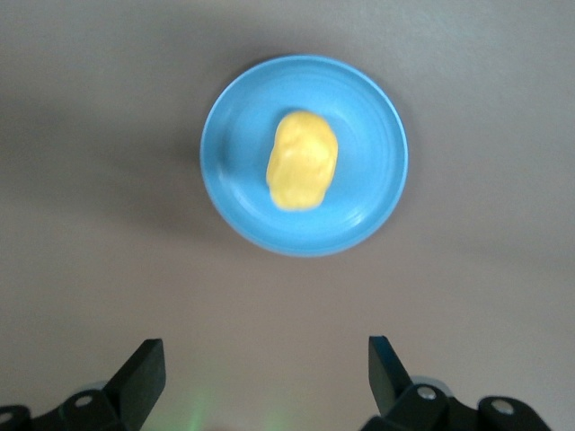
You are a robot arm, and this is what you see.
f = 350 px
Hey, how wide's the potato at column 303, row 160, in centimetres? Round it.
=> ~6 cm.
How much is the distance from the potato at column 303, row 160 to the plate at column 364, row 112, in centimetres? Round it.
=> ~7 cm.
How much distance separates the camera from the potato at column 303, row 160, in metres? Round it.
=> ~0.29 m.
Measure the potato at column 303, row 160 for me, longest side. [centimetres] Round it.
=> ~9 cm.
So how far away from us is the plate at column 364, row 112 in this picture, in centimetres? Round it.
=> ~31 cm.
